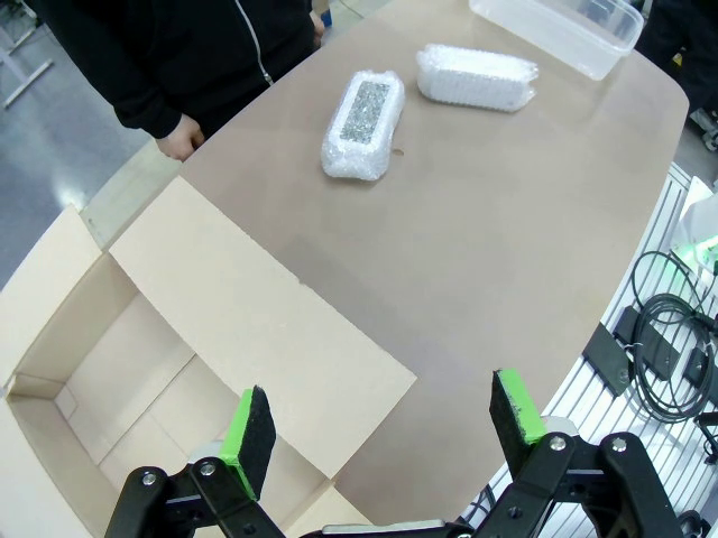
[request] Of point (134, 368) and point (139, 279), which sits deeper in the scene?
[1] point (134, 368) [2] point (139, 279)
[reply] 1
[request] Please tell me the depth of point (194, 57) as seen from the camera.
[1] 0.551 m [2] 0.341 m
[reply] 1
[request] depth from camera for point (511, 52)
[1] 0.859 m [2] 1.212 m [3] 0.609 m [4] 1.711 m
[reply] 3
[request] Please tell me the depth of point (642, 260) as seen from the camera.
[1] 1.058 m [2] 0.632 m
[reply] 2
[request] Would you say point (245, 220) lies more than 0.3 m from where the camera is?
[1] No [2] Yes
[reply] 2
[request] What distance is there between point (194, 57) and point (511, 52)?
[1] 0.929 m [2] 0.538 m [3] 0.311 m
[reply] 2
